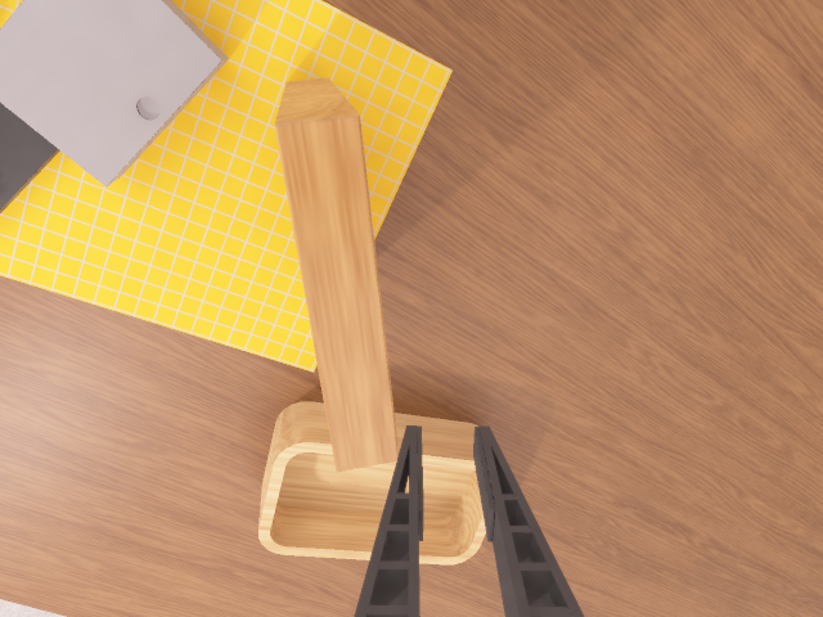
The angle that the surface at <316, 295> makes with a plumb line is 90°.
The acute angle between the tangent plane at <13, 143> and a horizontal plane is 0°.
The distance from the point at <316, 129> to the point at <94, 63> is 212 millimetres.
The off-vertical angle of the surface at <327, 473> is 90°.
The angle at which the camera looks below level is 63°.
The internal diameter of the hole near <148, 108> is 13 millimetres.
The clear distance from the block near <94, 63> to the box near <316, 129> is 36 millimetres.
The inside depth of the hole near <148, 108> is 3 millimetres.
